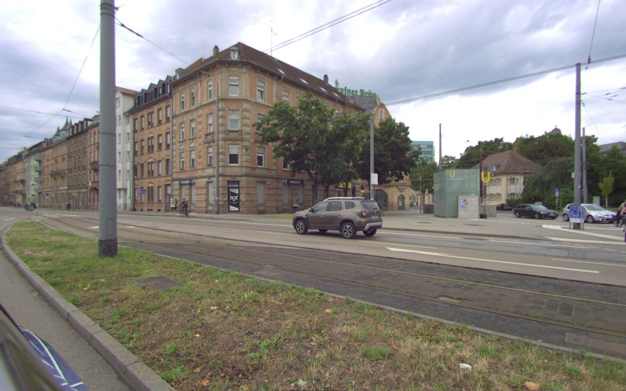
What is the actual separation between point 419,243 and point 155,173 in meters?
39.7

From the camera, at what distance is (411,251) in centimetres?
964

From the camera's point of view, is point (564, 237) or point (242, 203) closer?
point (564, 237)

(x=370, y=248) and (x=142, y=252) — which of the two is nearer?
(x=142, y=252)

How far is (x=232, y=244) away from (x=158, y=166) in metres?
36.2

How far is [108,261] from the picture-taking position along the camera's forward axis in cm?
768

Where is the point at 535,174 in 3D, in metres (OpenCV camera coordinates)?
(41.83, -3.63, 59.84)

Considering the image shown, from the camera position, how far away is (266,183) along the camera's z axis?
117ft

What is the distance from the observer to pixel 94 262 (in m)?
7.42

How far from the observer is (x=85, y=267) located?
6683 mm

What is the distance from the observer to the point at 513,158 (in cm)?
7146

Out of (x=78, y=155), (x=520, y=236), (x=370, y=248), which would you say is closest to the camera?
(x=370, y=248)

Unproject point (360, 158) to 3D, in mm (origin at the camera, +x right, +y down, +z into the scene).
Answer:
(6246, -4141, 38629)

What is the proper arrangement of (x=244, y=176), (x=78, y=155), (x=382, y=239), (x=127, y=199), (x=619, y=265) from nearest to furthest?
(x=619, y=265)
(x=382, y=239)
(x=244, y=176)
(x=127, y=199)
(x=78, y=155)

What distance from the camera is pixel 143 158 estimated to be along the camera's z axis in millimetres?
45515

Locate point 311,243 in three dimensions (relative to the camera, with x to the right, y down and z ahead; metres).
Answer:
(0.10, 1.70, 11.61)

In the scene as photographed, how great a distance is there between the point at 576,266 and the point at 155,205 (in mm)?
44187

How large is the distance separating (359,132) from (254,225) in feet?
54.3

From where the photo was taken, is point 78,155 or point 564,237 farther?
point 78,155

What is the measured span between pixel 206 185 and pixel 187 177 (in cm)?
410

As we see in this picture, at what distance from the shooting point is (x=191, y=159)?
37.8 metres

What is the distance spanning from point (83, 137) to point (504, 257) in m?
74.0

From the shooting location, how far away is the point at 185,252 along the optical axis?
9804 mm
